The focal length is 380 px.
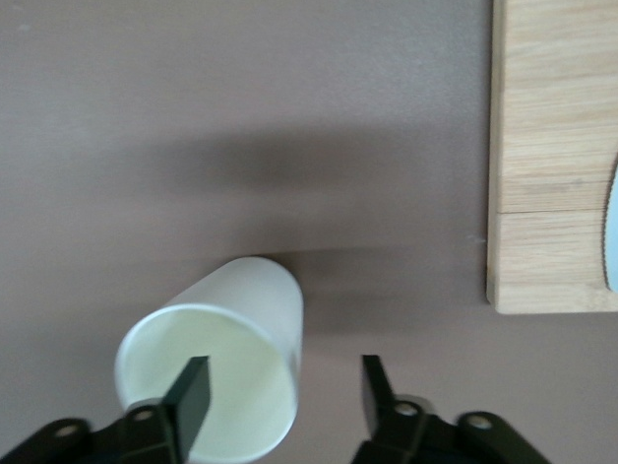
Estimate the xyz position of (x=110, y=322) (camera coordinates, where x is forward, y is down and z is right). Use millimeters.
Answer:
(248, 59, -130)

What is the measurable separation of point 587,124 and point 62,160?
27.5 centimetres

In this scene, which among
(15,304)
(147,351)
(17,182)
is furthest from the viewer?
(15,304)

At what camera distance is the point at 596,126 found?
0.560 feet

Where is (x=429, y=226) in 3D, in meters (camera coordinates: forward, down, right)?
(0.205, -0.003, 0.065)

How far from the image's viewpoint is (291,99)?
0.641 feet

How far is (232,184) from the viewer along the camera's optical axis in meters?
0.21

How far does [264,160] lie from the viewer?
0.677 feet

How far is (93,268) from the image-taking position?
23.8cm

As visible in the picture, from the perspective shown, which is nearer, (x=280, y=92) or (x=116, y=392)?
(x=280, y=92)

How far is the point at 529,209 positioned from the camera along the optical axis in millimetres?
182

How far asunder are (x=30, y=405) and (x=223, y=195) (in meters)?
0.22

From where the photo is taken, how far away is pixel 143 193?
22.0 cm

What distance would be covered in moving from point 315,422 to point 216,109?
0.20 meters

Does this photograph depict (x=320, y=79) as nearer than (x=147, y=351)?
No

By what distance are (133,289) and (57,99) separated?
117mm

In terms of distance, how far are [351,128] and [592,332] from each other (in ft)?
0.58

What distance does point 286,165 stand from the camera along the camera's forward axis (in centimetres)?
20.6

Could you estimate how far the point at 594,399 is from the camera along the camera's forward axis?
0.22 metres

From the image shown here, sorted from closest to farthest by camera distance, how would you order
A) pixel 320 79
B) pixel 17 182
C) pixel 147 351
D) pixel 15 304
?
pixel 147 351, pixel 320 79, pixel 17 182, pixel 15 304

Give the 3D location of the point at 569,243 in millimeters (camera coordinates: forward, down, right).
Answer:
(185, 6, 128)

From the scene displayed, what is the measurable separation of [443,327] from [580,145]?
116 millimetres

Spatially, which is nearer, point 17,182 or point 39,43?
point 39,43
